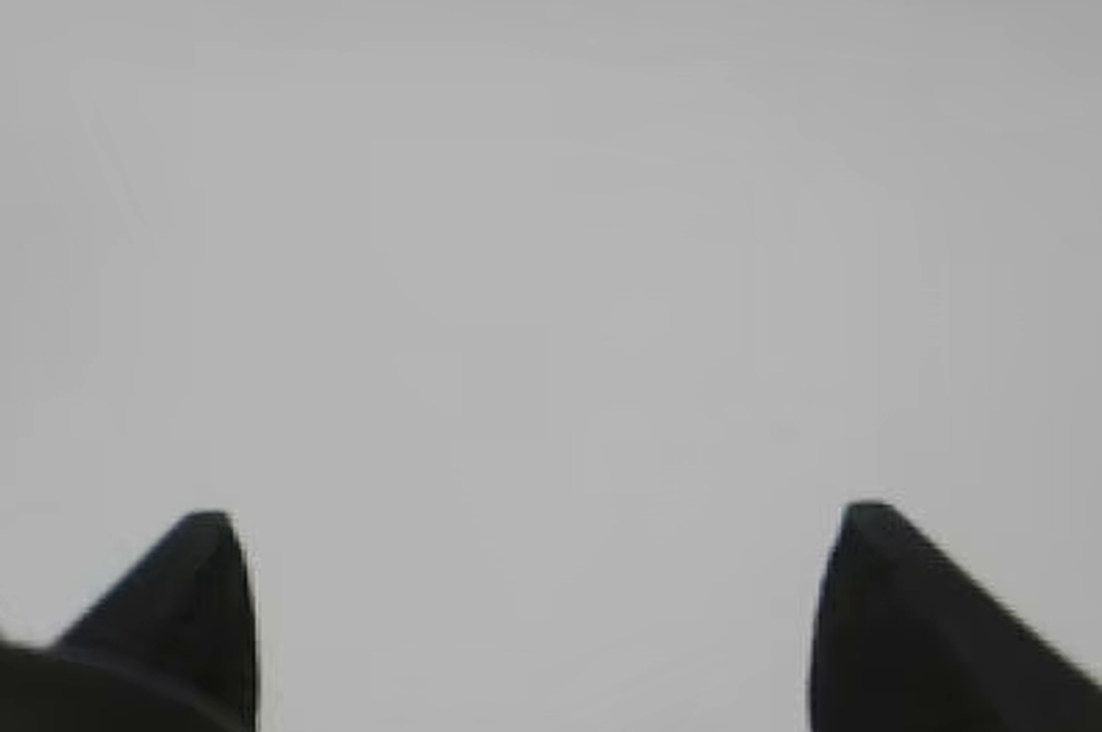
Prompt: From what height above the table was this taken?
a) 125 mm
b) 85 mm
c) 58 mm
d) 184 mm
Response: a)

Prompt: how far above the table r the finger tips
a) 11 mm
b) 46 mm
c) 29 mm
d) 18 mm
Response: c)

